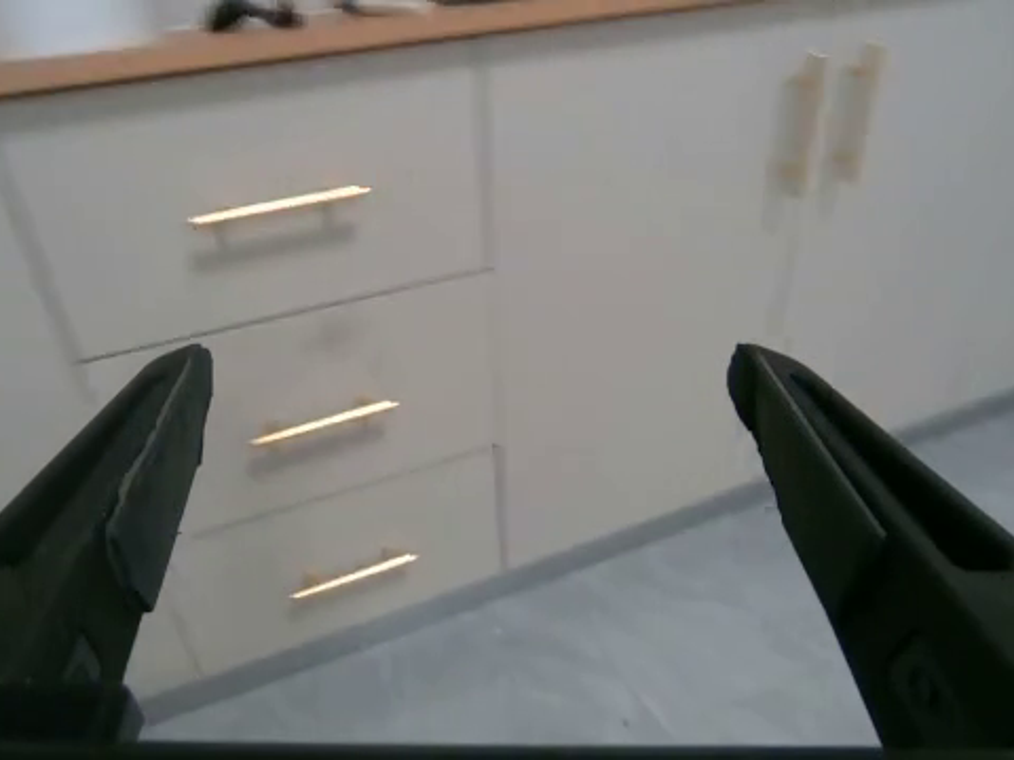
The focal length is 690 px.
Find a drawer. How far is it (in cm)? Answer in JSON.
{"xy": [138, 157], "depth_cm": 53.8}
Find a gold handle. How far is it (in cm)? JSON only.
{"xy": [391, 560], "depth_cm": 81.3}
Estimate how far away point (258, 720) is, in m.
0.858
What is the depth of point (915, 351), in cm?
103.4
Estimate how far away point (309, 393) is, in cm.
68.1
